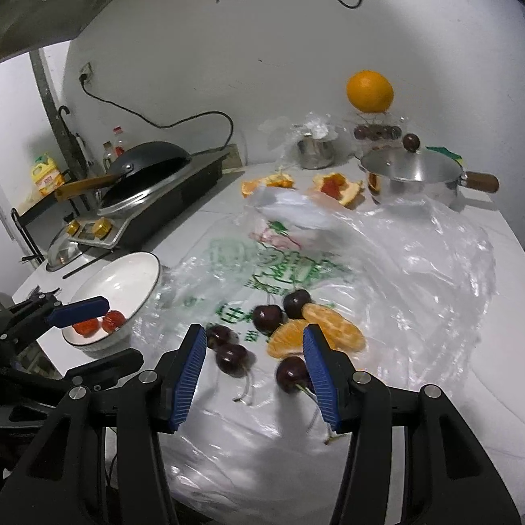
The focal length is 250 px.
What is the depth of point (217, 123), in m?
0.66
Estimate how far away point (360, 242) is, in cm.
21.5
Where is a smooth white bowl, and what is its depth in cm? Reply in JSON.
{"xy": [128, 279], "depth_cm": 36.6}
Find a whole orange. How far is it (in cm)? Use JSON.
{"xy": [370, 93], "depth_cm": 33.7}
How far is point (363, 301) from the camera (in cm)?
21.2
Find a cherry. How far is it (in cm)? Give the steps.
Pixel: (267, 316)
Edge pixels: (256, 328), (278, 306)
Apparent span = sqrt((278 - 256)**2 + (328 - 306)**2) = 31 px
Actual span ~ 2.9 cm
Depth = focal length * actual span / apparent span = 250 * 2.9 / 31 = 23.4 cm
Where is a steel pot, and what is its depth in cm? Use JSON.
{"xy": [397, 172], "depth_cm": 29.4}
